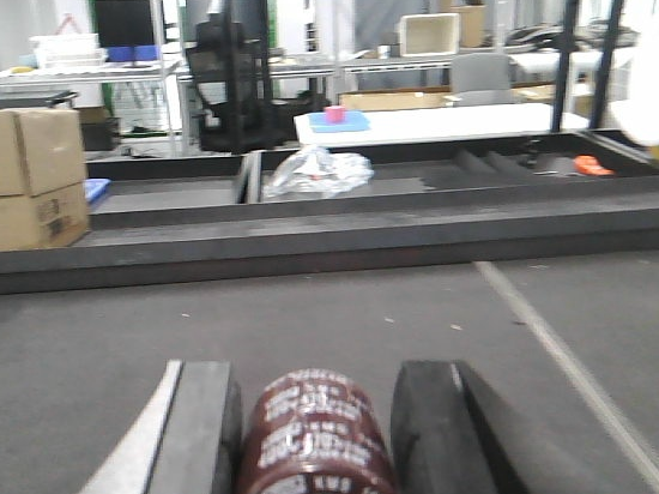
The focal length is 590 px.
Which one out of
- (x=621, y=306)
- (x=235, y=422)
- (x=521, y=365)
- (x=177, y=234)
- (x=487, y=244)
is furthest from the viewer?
(x=177, y=234)

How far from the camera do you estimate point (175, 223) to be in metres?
1.210

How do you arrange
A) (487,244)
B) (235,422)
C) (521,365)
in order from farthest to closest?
1. (487,244)
2. (521,365)
3. (235,422)

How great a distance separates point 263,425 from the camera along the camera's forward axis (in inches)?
4.44

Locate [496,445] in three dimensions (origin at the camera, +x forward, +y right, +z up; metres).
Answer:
(0.091, 0.025, -0.030)

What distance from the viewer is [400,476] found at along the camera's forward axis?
104mm

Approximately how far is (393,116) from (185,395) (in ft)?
7.880

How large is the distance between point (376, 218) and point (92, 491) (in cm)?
112.4

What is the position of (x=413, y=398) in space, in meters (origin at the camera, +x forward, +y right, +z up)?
(0.106, 0.015, -0.027)

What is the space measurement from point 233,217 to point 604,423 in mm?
799

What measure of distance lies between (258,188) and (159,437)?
5.176ft

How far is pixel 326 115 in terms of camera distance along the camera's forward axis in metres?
2.333

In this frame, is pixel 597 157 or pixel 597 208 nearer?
pixel 597 208

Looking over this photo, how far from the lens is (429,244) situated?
99.9 centimetres

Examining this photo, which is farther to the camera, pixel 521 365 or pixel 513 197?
pixel 513 197

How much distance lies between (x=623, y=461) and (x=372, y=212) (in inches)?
28.74

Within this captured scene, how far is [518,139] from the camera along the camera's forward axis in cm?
194.9

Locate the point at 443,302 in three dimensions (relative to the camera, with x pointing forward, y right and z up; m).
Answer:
(0.898, 0.172, -0.084)

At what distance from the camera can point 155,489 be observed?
0.083 meters

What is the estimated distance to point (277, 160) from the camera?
6.143ft

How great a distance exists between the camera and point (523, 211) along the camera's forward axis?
122.7cm

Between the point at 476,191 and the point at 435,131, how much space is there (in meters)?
0.956

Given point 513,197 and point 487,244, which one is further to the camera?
point 513,197
